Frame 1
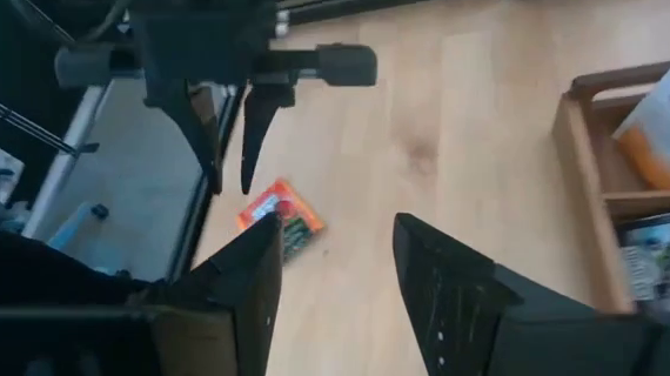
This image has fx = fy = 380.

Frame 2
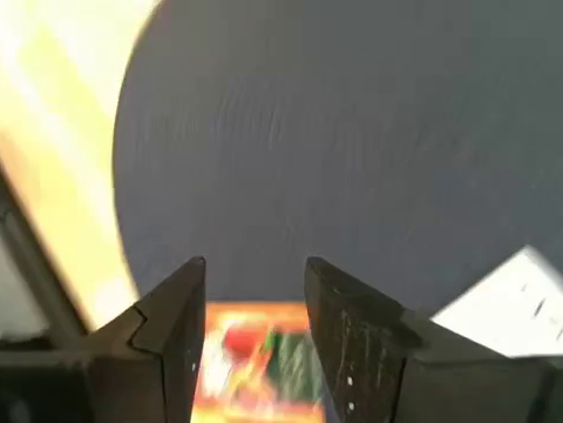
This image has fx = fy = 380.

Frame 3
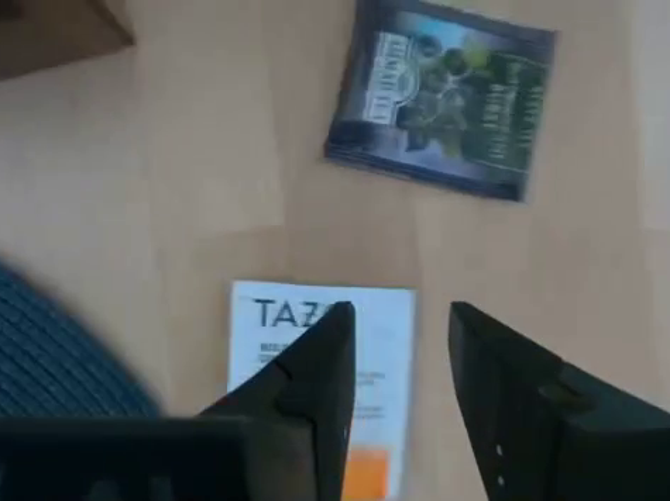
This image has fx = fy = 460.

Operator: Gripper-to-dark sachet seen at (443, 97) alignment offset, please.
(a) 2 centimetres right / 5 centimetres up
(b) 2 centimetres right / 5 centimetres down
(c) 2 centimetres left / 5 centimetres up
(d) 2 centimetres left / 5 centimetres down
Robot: a
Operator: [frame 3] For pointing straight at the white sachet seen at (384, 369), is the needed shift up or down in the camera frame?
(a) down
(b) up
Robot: a
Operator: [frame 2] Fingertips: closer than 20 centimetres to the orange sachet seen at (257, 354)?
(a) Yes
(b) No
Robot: a
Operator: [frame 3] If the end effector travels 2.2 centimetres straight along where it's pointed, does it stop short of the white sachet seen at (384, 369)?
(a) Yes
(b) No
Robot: a
